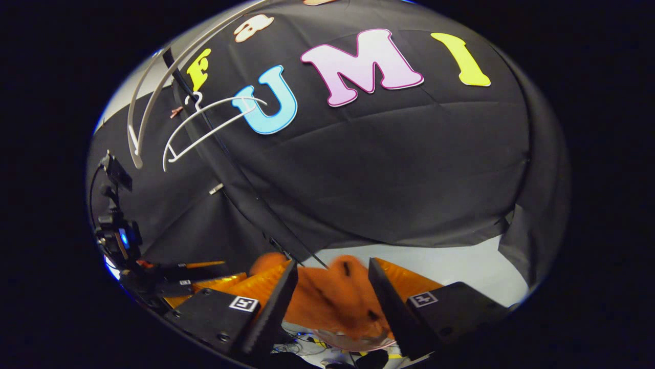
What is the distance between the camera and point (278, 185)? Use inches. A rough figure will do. Around 33 inches.
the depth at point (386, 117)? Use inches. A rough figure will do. Around 18 inches.
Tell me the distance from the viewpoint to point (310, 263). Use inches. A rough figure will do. Around 44 inches.
